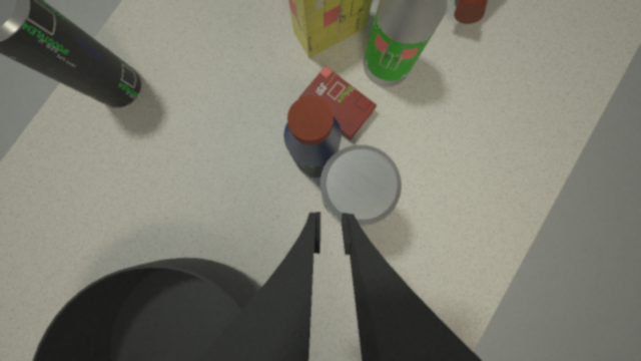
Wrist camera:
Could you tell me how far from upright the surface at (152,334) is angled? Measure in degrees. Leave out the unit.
90
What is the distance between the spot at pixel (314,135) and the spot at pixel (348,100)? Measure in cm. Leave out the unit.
14.2
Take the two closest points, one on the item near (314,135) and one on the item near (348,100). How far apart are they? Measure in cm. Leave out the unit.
1.5
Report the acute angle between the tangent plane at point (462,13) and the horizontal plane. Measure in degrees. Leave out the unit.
90
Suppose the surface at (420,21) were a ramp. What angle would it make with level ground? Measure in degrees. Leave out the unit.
63
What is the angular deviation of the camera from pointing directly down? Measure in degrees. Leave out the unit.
6
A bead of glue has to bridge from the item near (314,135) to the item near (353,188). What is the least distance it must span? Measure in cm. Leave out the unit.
0.4
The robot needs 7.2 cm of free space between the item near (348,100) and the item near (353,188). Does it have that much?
no
